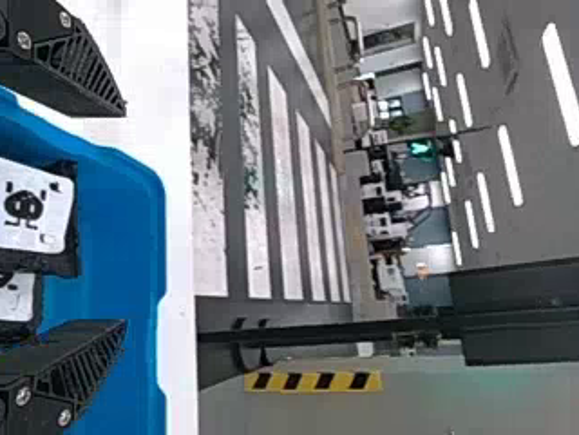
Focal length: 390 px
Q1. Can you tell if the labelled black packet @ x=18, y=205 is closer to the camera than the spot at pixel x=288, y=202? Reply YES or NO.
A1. YES.

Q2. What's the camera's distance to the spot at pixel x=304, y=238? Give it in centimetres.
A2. About 417.5 centimetres.

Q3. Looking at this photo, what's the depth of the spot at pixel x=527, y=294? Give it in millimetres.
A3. About 1388 millimetres.

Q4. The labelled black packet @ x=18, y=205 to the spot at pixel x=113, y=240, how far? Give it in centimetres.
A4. About 12.8 centimetres.

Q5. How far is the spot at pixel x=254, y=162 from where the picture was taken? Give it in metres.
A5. About 3.054 metres.

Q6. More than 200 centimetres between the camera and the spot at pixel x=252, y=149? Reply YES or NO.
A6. YES.

